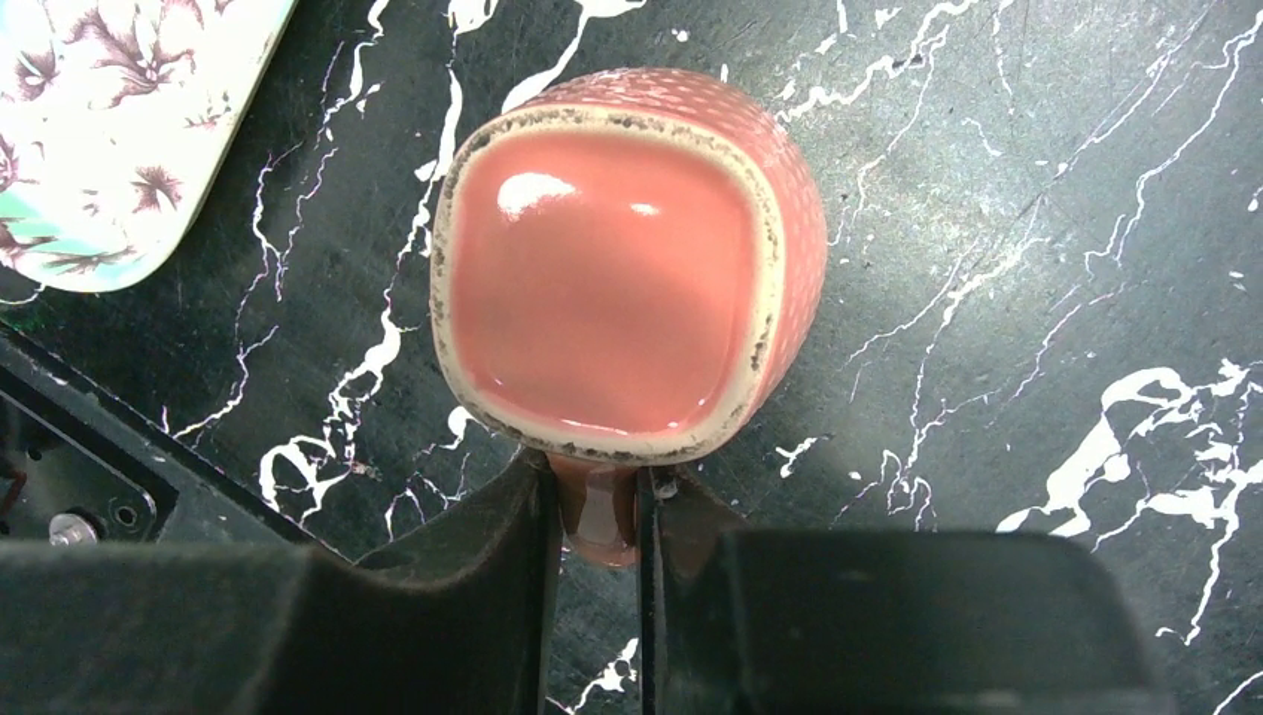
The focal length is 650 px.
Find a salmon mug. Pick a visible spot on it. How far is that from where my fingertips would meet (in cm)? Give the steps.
Where the fingertips would meet: at (598, 441), depth ≈ 14.9 cm
Salmon mug: at (629, 253), depth ≈ 8.6 cm
Forward = object depth − fingertip depth = 8.6 − 14.9 = -6.3 cm
Right of the fingertips ≈ 0.7 cm
Down from the fingertips ≈ -3.2 cm
Straight-line distance = √(forward² + right² + down²) = √((-6.3)² + 0.7² + (-3.2)²) = 7.1 cm
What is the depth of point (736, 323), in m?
0.09
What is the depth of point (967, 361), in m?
0.18
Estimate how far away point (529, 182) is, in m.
0.09
